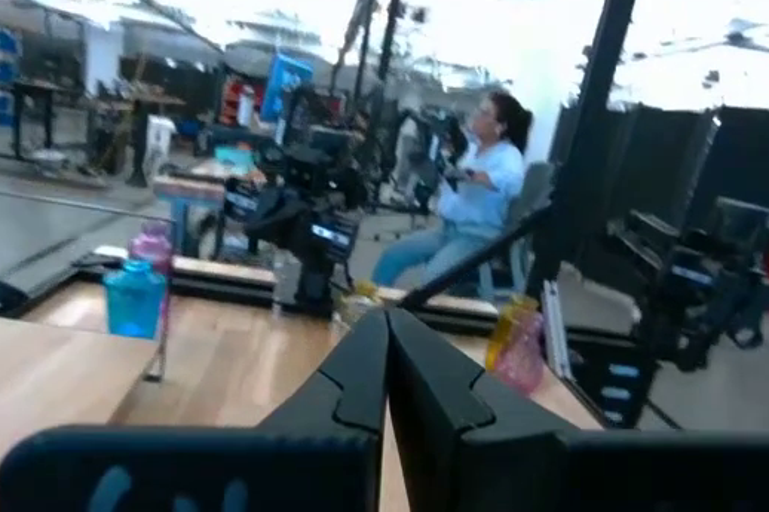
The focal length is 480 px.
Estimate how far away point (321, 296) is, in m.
0.764
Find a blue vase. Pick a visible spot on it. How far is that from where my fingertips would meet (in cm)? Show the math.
Where the fingertips would meet: pixel (390, 333), depth ≈ 11.0 cm
Blue vase: pixel (132, 284), depth ≈ 56.8 cm
Ahead = object depth - fingertip depth = 56.8 - 11.0 = 45.8 cm
Right of the fingertips ≈ -26.3 cm
Down from the fingertips ≈ 2.2 cm
Straight-line distance = sqrt(ahead^2 + right^2 + down^2) = sqrt(45.8^2 + (-26.3)^2 + 2.2^2) = 52.9 cm
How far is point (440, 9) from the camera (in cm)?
425.4
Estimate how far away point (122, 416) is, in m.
0.454
